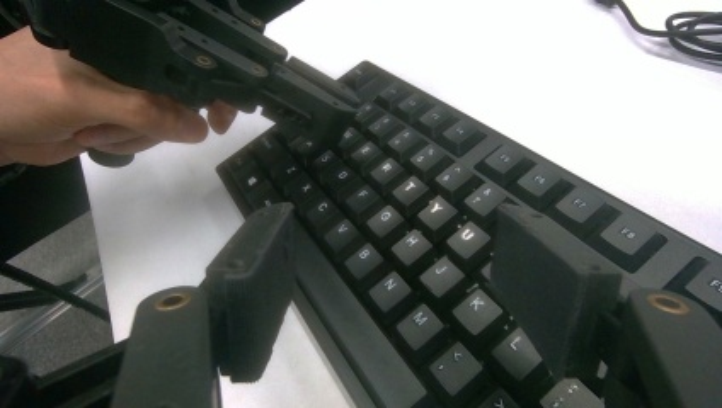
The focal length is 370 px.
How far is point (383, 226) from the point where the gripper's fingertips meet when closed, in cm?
5.4

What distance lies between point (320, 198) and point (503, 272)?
112 mm

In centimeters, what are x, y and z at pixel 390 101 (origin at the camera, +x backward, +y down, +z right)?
(-21.8, -6.1, 1.8)

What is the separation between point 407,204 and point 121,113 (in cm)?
13.7

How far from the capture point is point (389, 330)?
5.66 inches

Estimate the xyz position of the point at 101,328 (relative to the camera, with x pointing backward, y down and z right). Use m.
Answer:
(-1.062, 0.359, -0.749)

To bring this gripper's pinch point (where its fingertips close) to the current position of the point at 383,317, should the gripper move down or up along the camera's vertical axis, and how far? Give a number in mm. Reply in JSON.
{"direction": "down", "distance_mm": 35}

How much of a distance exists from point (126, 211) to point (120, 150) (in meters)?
0.07

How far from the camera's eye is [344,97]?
0.18 meters

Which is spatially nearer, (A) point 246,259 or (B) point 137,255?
(A) point 246,259

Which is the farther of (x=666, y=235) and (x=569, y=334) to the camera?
(x=666, y=235)

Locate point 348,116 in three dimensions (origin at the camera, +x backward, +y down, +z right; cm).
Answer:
(-17.7, -4.3, -0.5)

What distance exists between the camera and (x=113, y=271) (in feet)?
0.76

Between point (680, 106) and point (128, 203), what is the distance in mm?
343

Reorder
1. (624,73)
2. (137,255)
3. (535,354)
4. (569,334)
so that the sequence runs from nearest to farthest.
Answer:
(569,334) < (535,354) < (624,73) < (137,255)

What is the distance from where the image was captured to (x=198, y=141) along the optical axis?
20.4 cm

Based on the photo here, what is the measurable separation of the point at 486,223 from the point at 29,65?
208 millimetres

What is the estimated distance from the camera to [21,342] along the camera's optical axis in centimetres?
111.5

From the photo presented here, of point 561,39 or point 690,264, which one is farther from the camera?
point 561,39

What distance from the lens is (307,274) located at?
167mm

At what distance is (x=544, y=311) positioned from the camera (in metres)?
0.08

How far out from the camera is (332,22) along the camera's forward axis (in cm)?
34.9

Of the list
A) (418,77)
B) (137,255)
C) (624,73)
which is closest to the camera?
(624,73)

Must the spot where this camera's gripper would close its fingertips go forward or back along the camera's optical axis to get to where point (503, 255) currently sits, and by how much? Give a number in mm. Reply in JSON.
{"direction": "back", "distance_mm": 17}

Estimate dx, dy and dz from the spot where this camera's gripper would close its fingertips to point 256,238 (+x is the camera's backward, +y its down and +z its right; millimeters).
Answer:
(31, -1, -32)

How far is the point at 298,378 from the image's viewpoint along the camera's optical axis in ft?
0.52

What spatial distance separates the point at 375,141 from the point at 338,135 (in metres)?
0.03
